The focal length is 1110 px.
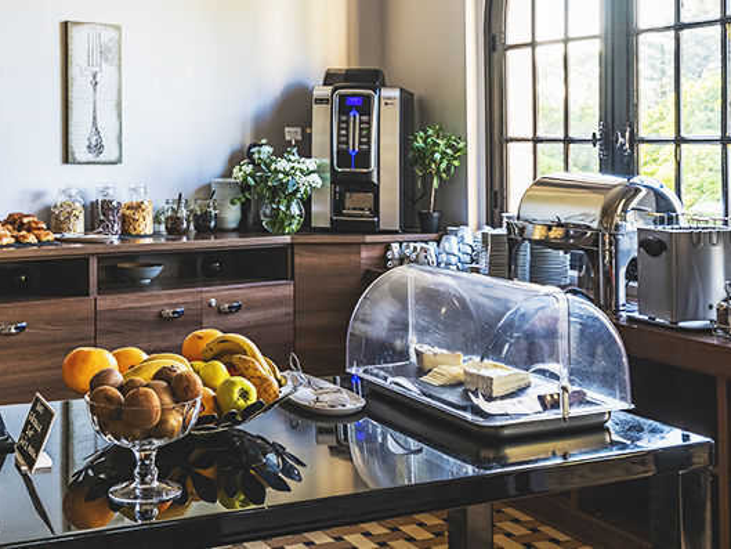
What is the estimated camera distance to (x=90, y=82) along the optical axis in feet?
15.5

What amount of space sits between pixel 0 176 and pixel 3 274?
403 millimetres

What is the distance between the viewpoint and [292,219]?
473 cm

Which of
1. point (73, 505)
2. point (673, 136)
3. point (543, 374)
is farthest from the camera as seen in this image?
point (673, 136)

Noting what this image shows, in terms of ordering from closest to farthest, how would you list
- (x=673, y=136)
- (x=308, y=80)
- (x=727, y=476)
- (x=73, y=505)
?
(x=73, y=505)
(x=727, y=476)
(x=673, y=136)
(x=308, y=80)

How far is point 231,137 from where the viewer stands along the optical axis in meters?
5.10

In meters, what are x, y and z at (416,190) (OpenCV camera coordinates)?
(0.24, -0.39, 5.21)

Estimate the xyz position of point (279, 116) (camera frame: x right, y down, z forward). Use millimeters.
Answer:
(-404, -743, 5233)

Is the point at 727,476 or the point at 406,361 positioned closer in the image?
the point at 406,361

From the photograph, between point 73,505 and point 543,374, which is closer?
point 73,505

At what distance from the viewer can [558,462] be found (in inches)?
69.4

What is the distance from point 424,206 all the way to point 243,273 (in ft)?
3.07

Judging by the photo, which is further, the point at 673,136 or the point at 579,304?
the point at 673,136

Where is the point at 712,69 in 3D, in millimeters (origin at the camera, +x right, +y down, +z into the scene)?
(1185, -699, 3814)

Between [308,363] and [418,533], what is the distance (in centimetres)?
112

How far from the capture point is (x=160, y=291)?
4.39 meters

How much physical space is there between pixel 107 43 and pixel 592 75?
2.04m

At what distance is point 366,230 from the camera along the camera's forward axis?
4.85 metres

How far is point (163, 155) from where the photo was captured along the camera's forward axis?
16.2ft

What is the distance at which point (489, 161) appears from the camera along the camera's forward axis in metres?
4.97

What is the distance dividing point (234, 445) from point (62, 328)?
251cm

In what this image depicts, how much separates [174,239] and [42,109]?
0.82m

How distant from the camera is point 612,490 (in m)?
3.86
